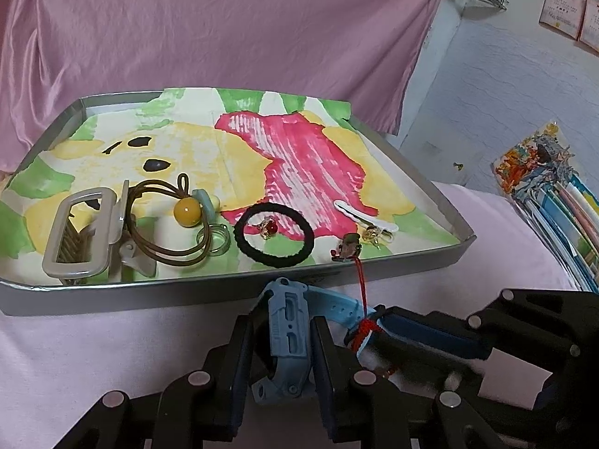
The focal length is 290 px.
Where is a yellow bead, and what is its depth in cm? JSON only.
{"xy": [186, 212], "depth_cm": 16.4}
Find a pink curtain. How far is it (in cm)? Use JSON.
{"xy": [193, 22], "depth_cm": 60.0}
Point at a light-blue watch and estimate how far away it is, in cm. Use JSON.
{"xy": [288, 337], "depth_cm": 10.7}
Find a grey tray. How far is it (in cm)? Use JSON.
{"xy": [123, 295], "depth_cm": 11.2}
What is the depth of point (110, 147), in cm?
21.6
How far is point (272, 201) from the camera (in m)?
0.215
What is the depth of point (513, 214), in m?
0.399
